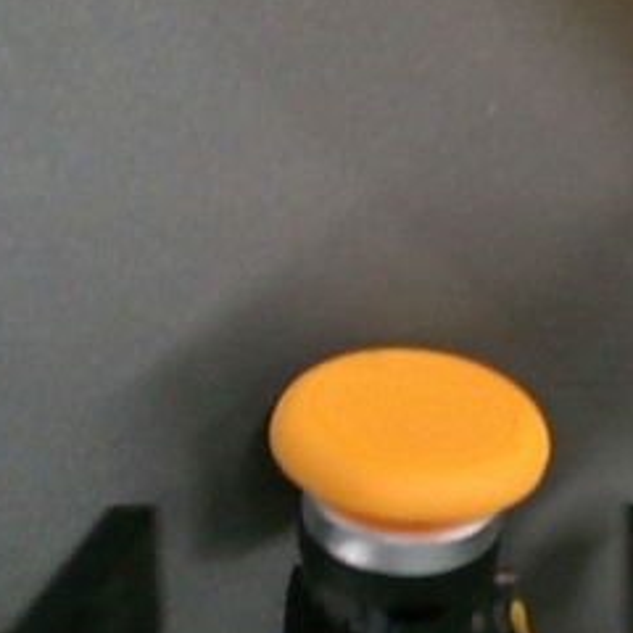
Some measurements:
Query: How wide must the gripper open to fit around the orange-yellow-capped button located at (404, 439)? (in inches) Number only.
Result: 1.5
